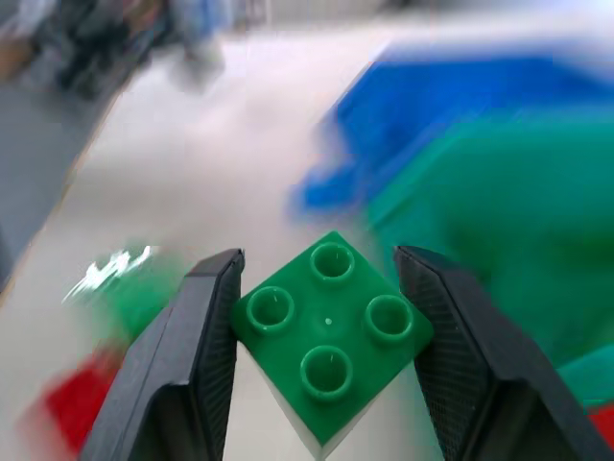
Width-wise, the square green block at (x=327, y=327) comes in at 3.1 cm.
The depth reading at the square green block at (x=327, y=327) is 7.7 cm.
